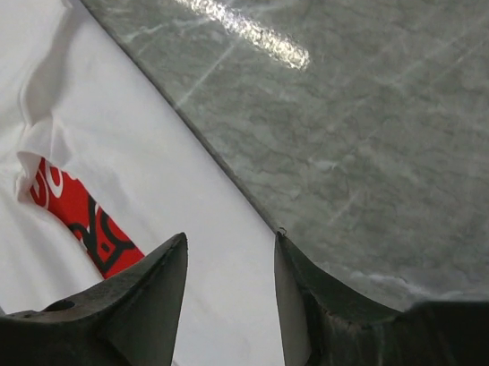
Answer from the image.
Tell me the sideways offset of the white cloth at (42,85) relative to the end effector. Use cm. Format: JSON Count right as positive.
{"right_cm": -14.6}
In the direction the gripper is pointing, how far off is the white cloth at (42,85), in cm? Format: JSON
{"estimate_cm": 15.1}
